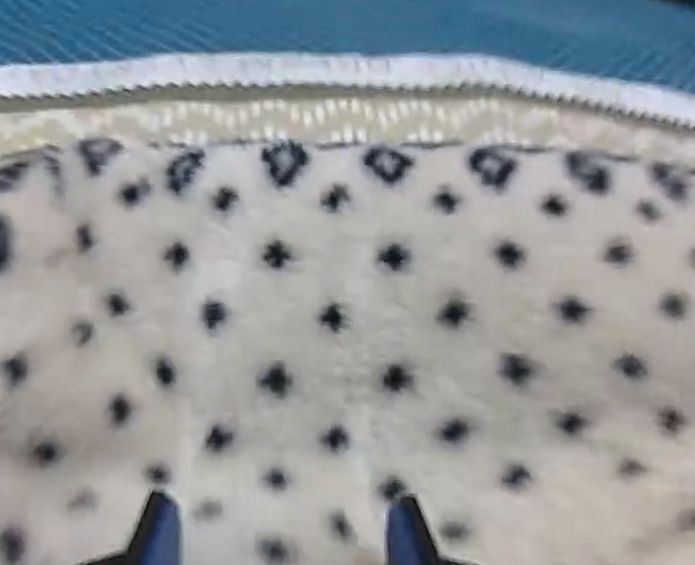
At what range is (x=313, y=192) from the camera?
6.78 inches

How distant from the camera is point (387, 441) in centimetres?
15.7

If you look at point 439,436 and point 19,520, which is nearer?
point 19,520

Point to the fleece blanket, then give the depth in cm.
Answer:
(423, 356), 15.9 cm

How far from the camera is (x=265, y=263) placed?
164mm

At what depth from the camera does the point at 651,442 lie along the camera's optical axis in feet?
0.498

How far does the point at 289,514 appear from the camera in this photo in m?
0.137

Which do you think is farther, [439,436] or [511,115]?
[511,115]

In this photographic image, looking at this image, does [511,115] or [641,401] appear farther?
[511,115]

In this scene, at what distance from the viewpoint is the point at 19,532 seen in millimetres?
119

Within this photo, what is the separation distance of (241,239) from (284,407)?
46 millimetres

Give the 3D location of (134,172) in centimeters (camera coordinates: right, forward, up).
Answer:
(-6.1, 17.2, 3.3)

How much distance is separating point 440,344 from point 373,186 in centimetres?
4.8

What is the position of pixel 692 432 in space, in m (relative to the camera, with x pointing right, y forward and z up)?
(0.099, 0.155, -0.039)

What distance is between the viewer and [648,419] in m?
0.155

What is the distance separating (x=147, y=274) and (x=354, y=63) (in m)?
0.270

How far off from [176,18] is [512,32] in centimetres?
25.2

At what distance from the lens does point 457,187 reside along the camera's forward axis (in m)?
0.173
